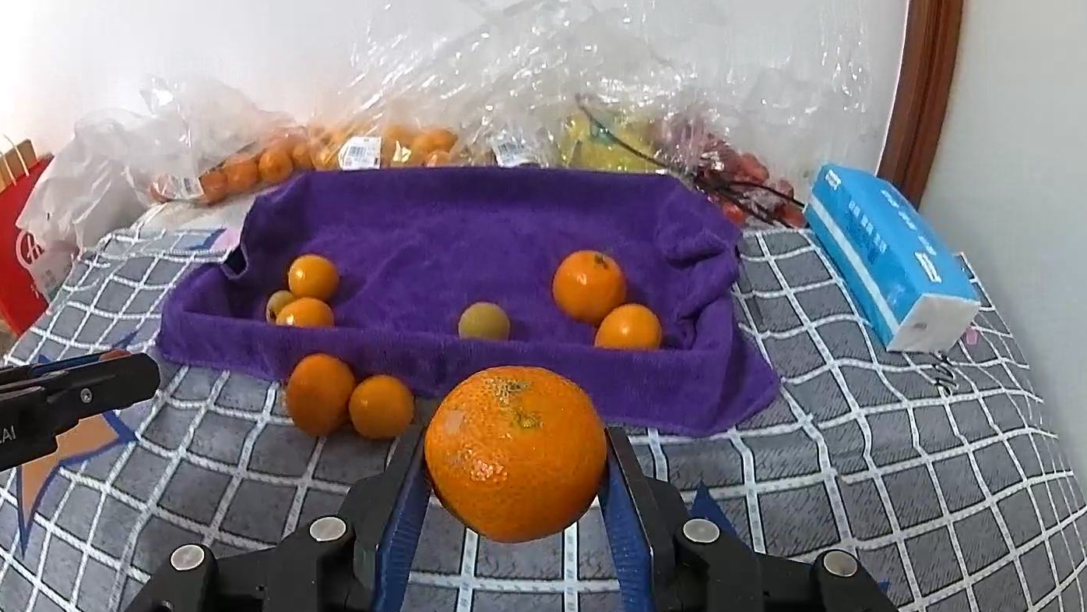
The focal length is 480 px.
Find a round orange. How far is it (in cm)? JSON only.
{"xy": [515, 439], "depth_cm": 9.6}
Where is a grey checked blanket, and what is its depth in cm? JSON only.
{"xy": [862, 428], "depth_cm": 20.6}
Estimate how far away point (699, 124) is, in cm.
37.0
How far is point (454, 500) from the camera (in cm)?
9.7
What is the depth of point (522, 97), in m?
0.425
